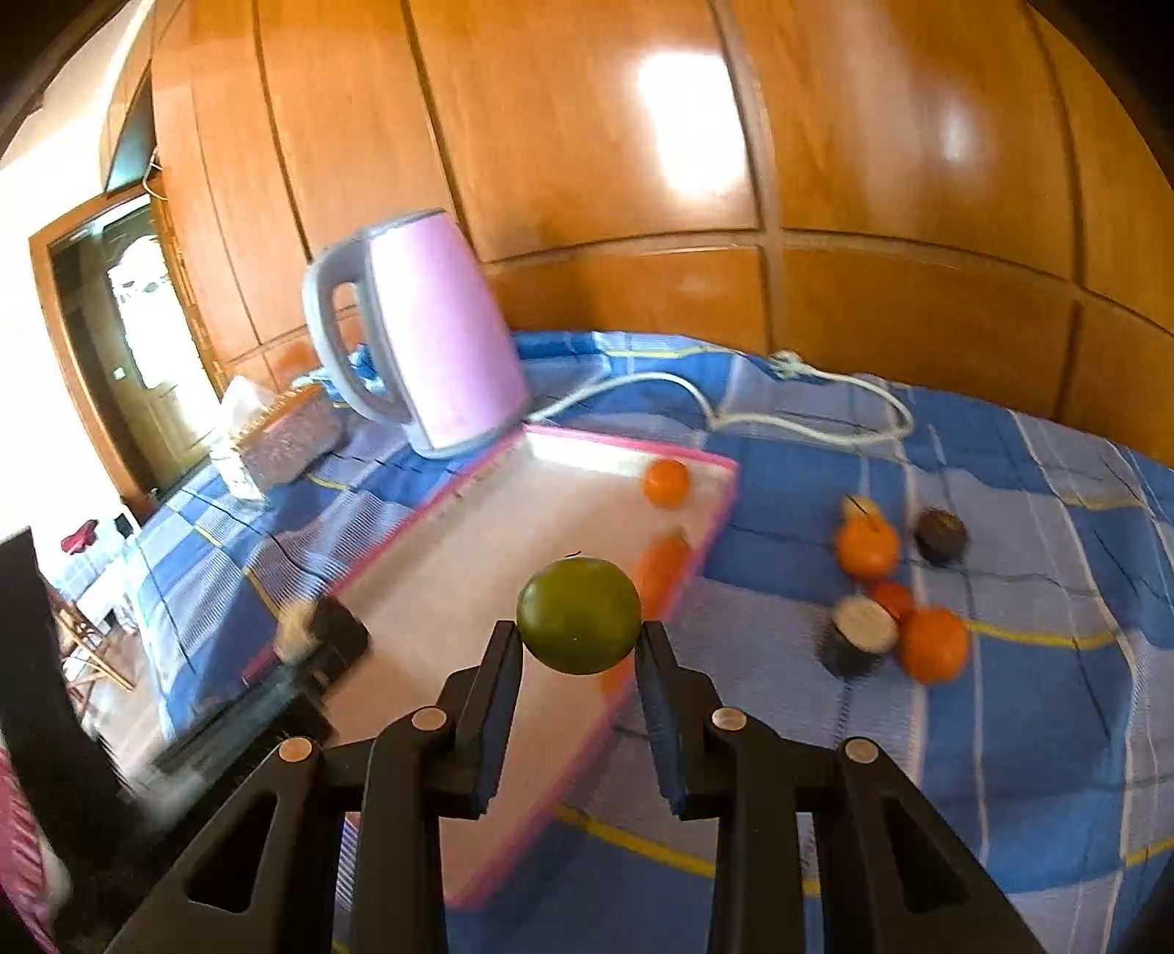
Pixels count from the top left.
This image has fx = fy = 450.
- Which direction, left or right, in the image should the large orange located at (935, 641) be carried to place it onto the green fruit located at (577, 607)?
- Left.
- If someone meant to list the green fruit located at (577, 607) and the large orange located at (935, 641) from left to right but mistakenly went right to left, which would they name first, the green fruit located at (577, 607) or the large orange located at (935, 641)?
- The large orange.
